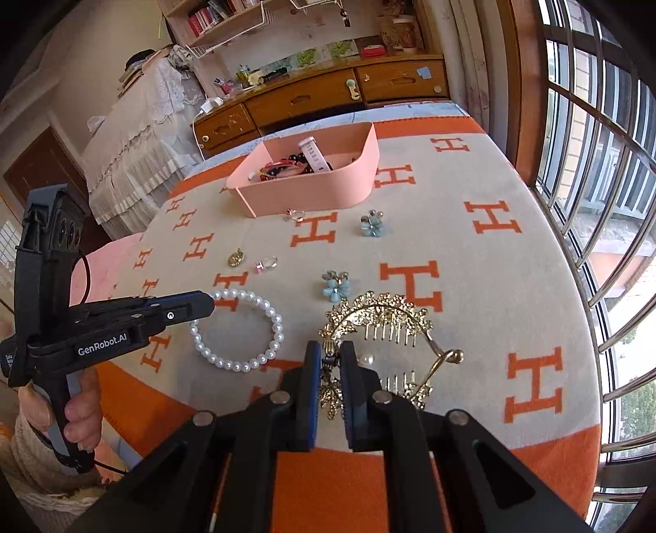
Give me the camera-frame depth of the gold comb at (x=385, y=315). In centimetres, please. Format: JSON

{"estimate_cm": 13.7}

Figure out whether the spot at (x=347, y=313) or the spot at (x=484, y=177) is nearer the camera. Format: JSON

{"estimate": "spot at (x=347, y=313)"}

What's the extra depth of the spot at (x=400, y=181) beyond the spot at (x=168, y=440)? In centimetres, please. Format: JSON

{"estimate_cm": 19.9}

